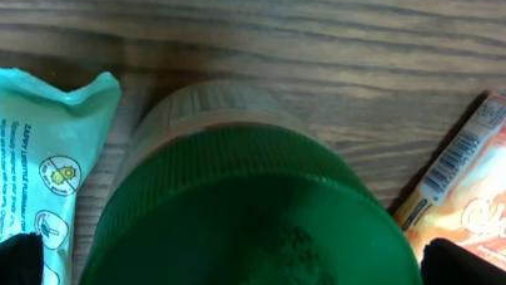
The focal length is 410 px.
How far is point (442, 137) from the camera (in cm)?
16.2
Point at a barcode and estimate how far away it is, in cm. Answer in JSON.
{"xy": [456, 156], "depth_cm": 15.1}
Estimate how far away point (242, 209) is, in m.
0.06
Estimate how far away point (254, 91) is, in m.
0.15
